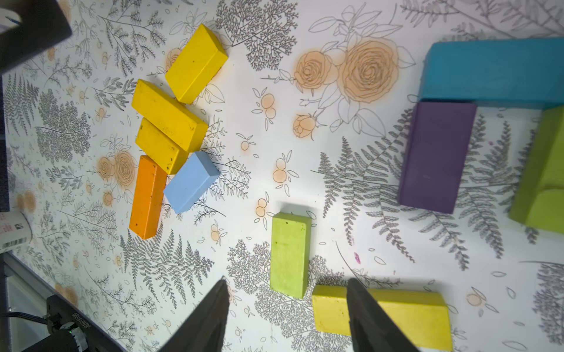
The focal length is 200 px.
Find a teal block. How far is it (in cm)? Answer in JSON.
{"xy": [494, 69], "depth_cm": 10.6}
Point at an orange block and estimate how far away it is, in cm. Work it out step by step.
Pixel: (146, 198)
Endpoints: (141, 238), (154, 161)
Span in the image = √((154 − 141)² + (238 − 161)²) = 78 px
True span ≈ 8.7 cm
Distance from the camera = focal length × true span / span in the image = 200 × 8.7 / 78 = 22.3 cm
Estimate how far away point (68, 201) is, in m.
0.309
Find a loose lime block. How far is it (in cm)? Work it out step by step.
Pixel: (290, 253)
Endpoints: (270, 254), (309, 256)
Span in the image = √((309 − 270)² + (256 − 254)²) = 39 px
True span ≈ 3.2 cm
Distance from the camera = focal length × true span / span in the image = 200 × 3.2 / 39 = 16.4 cm
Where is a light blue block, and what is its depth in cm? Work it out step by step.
Pixel: (190, 182)
Endpoints: (170, 204), (210, 159)
Span in the image = √((210 − 170)² + (204 − 159)²) = 60 px
True span ≈ 6.3 cm
Distance from the camera = focal length × true span / span in the image = 200 × 6.3 / 60 = 21.0 cm
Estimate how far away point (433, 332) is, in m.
0.127
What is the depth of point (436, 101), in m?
0.119
